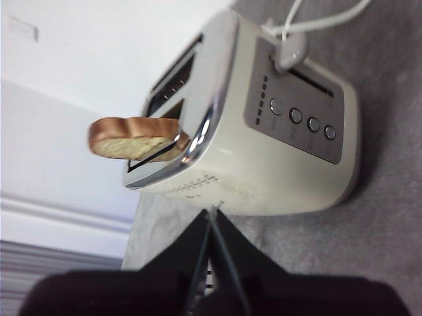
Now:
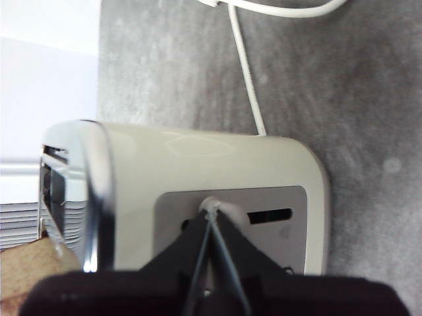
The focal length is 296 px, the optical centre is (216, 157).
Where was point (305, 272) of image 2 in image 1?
[344, 144]
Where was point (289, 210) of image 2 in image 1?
[332, 93]
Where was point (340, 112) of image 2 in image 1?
[365, 67]
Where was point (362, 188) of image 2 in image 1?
[384, 103]
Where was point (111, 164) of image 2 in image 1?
[239, 18]
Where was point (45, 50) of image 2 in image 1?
hidden
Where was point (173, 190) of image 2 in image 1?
[267, 41]
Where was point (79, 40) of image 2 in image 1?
hidden
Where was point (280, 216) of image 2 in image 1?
[326, 94]
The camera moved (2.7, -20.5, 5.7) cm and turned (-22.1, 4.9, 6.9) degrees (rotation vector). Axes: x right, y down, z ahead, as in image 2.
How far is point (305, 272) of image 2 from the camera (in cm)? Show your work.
Same point in image 1: (344, 144)
Lens distortion: small
Without the rotation = (344, 144) rotated by (22.1, -4.9, -6.9) degrees = (317, 8)
Shift in y = 8 - 272 = -264 px
Pixels from centre = 8 - 157 = -149 px
Depth = (focal length · move down - pixels from centre · move ahead) / shift = (296 · (-20.5) - (-149) · 5.7) / (-264) = (-6068 - (-849.3)) / (-264) = -5218.7 / (-264) = 19.8 cm
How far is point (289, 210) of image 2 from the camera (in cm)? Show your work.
Same point in image 1: (332, 93)
Lens distortion: small
Without the rotation = (332, 93) rotated by (22.1, -4.9, -6.9) degrees = (305, -56)
Shift in y = -56 - 210 = -266 px
Pixels from centre = -56 - 157 = -213 px
Depth = (focal length · move down - pixels from centre · move ahead) / shift = (296 · (-20.5) - (-213) · 5.7) / (-266) = (-6068 - (-1214.1)) / (-266) = -4853.9 / (-266) = 18.2 cm
